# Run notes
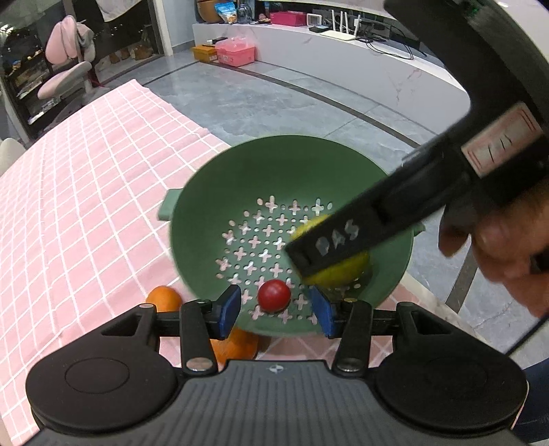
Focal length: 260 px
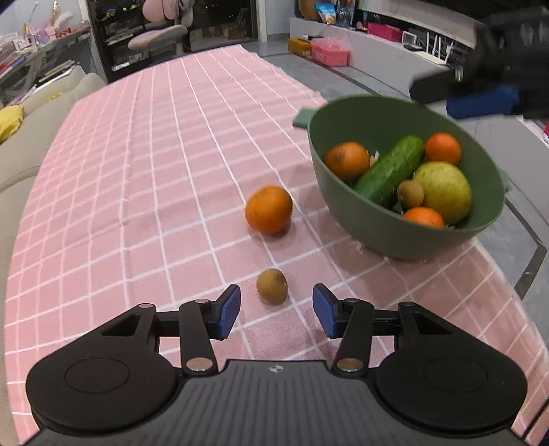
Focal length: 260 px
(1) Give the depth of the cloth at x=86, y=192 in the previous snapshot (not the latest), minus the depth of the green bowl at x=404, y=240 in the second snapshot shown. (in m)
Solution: 0.172 m
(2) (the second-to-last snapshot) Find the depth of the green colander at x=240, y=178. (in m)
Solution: 0.260 m
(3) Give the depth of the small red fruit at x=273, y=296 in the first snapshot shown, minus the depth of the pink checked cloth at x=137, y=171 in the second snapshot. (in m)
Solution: -0.096 m
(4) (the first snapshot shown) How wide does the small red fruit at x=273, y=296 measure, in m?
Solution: 0.030 m
